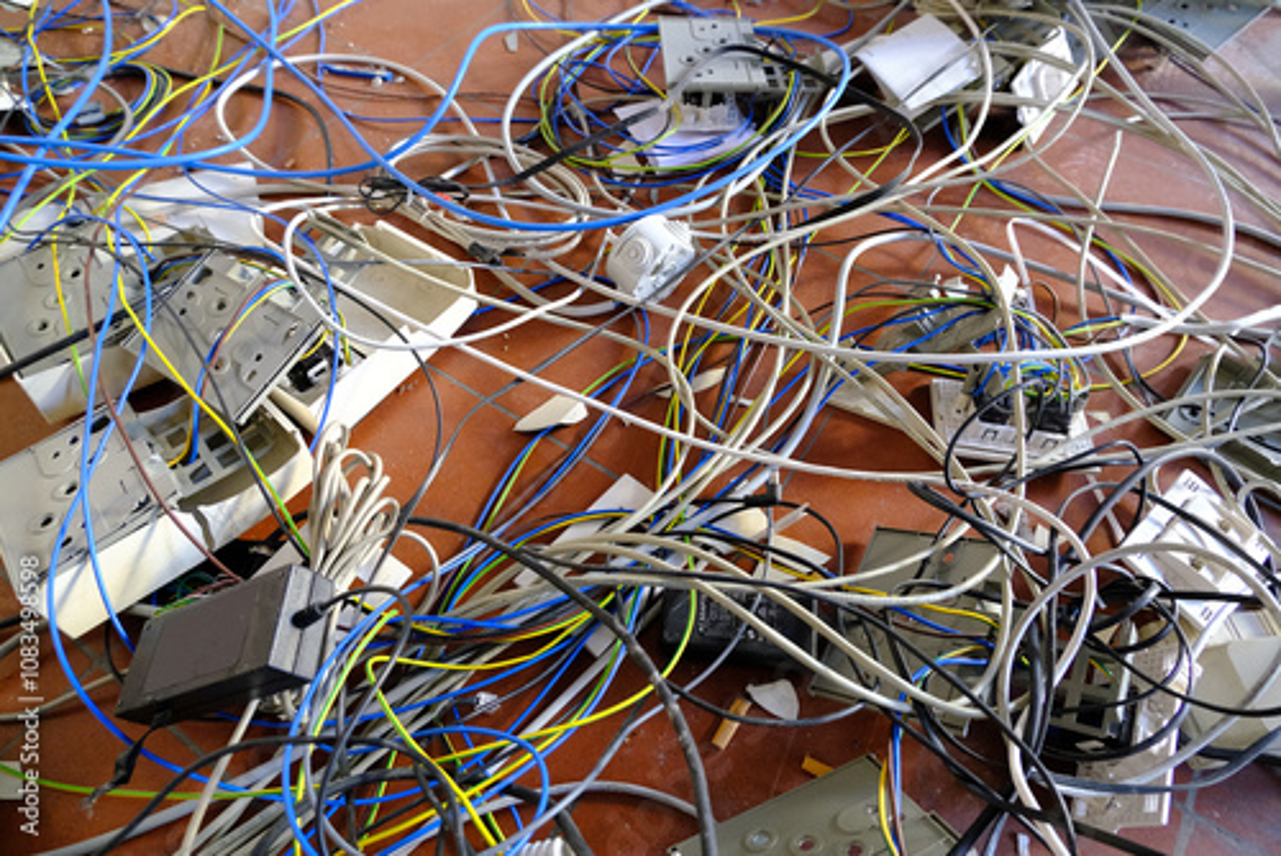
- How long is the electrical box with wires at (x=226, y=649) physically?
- Roughly 140 mm.
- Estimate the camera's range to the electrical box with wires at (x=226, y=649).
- Roughly 601 mm.
